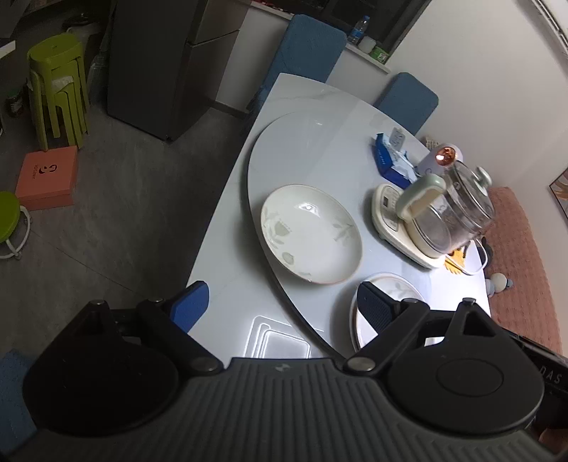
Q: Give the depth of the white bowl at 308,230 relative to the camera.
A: roughly 46.3 centimeters
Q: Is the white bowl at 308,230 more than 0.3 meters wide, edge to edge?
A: no
